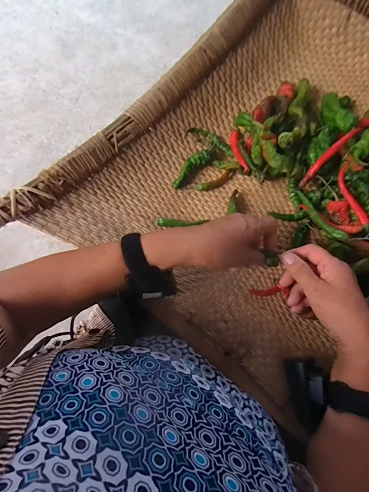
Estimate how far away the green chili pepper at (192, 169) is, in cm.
47.1
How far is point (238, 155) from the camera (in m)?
0.478
